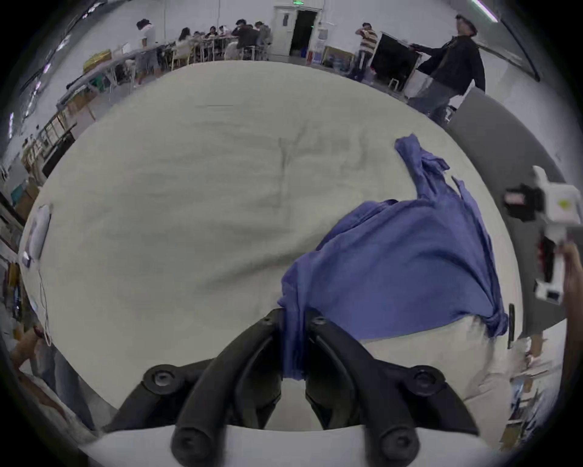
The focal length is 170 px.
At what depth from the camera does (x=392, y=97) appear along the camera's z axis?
2.522 feet

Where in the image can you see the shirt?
(395, 269)
